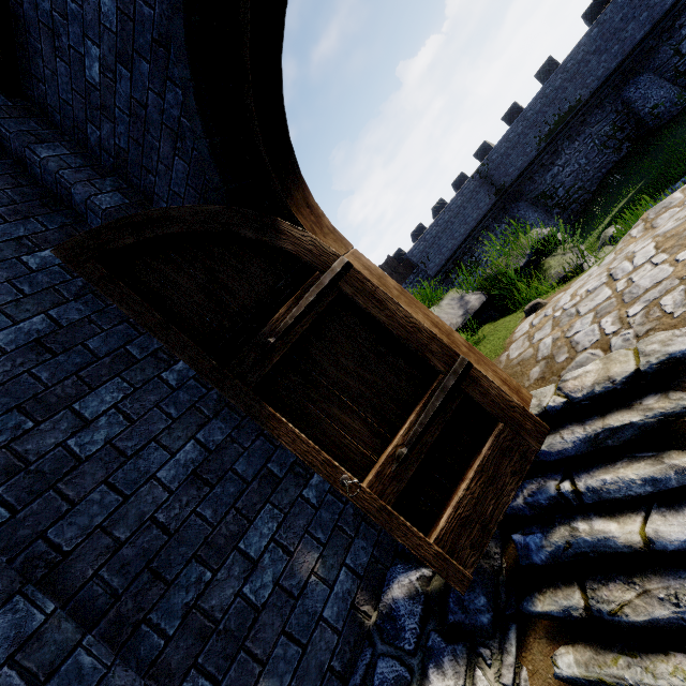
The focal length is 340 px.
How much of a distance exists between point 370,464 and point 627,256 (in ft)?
11.8

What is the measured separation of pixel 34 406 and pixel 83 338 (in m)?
0.61

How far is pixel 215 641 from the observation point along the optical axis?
2.03 m

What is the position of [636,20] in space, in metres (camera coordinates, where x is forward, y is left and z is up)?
(18.41, -15.73, 17.28)

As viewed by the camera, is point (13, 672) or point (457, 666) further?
point (457, 666)

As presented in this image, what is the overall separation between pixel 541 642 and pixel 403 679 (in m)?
0.95

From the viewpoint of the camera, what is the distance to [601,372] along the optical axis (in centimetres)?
267

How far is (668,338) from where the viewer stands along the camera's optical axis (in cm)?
242

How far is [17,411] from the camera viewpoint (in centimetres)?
221

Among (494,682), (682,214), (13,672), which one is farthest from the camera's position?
(682,214)

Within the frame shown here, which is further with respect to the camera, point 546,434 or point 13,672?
point 546,434

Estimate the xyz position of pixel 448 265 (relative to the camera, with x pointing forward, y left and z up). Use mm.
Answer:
(24938, -7676, 5650)

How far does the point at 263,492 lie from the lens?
8.67 ft

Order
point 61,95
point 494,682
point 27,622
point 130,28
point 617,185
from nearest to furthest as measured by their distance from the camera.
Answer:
point 27,622 → point 494,682 → point 130,28 → point 61,95 → point 617,185

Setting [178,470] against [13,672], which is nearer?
[13,672]

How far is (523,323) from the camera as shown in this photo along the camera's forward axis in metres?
4.94

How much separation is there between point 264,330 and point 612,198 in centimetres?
2429

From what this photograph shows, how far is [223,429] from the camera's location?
2.78 meters

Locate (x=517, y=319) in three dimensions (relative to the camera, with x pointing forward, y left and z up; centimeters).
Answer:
(550, -279, 37)

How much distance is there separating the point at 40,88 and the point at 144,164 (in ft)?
4.28

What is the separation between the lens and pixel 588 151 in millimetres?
22281

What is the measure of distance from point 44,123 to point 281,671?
508 centimetres

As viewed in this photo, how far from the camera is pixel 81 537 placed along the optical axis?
2014mm
